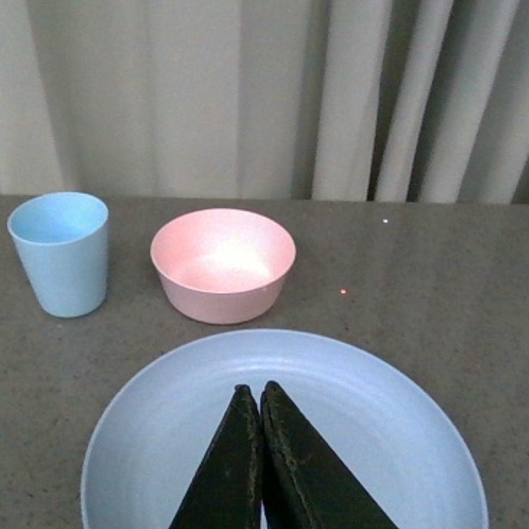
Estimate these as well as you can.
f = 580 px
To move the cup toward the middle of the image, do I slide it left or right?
Right
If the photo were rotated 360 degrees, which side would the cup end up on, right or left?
Left
